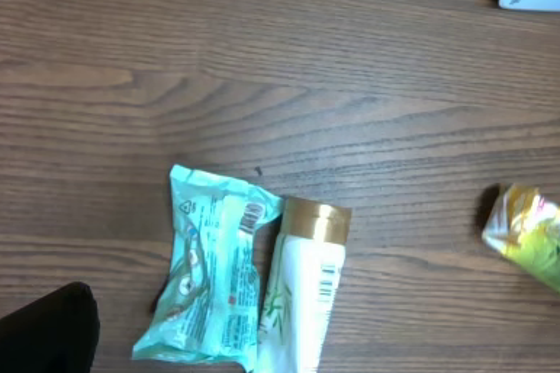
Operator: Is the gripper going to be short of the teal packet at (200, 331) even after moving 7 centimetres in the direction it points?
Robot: Yes
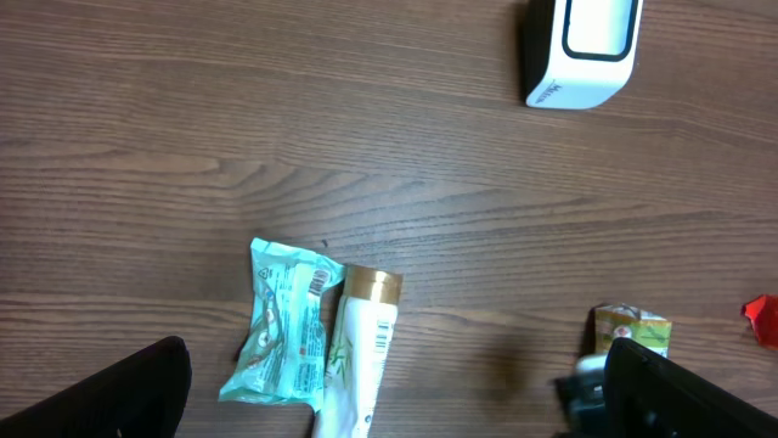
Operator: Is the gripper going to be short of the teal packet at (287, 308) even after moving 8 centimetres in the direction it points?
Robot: Yes
